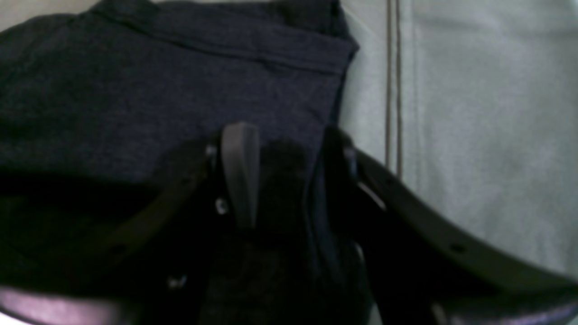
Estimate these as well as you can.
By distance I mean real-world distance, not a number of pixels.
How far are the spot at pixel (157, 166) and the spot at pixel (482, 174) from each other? 0.174 metres.
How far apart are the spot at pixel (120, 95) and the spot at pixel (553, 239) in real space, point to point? 0.243 metres.
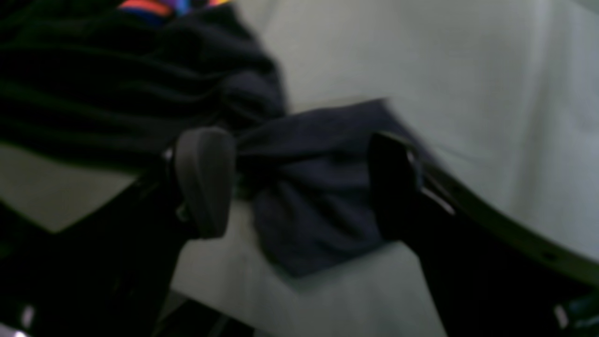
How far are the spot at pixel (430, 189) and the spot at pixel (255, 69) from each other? 0.186 metres.
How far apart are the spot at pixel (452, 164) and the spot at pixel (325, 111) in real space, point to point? 0.114 metres.
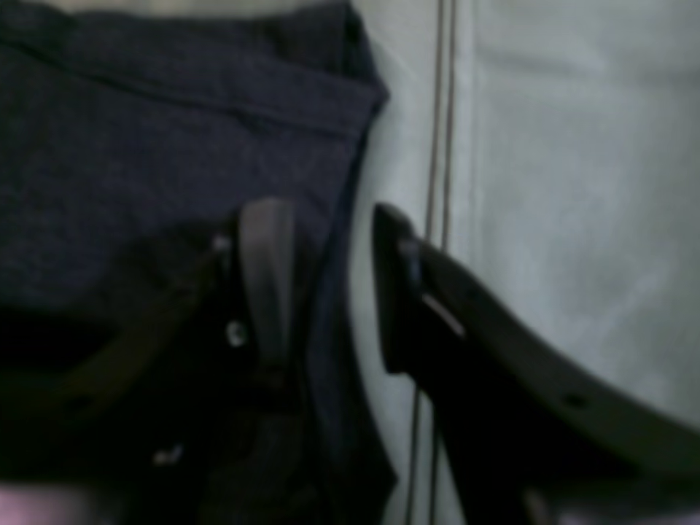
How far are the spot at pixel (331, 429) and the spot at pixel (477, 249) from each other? 0.085 metres.
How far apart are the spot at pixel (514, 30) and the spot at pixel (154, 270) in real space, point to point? 0.190 metres.
